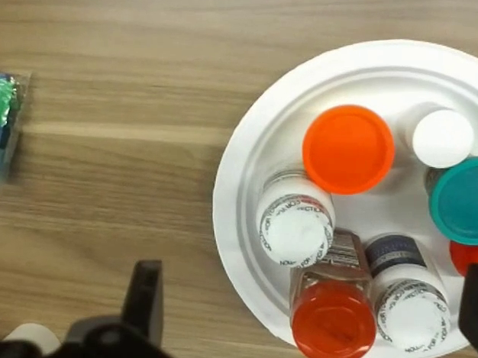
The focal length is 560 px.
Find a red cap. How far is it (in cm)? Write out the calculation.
Location: (333, 321)
Edges: (291, 322), (374, 322)
Apparent span = 374 - 291 = 83 px
Actual span ≈ 4.3 cm
Depth = focal length · actual span / apparent span = 560 · 4.3 / 83 = 29.0 cm
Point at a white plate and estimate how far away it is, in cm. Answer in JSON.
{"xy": [387, 75], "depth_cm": 34.3}
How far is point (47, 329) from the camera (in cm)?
44.5
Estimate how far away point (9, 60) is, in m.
0.39
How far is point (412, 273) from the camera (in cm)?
32.1
